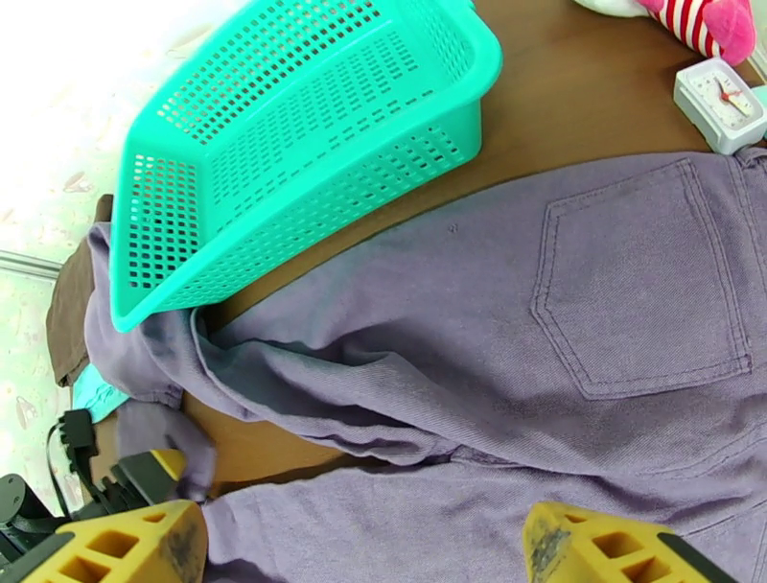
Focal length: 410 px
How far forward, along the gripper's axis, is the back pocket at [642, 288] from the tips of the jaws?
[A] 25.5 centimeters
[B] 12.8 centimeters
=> [B]
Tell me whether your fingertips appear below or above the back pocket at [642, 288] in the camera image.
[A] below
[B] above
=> [A]
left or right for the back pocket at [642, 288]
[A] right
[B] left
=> [A]
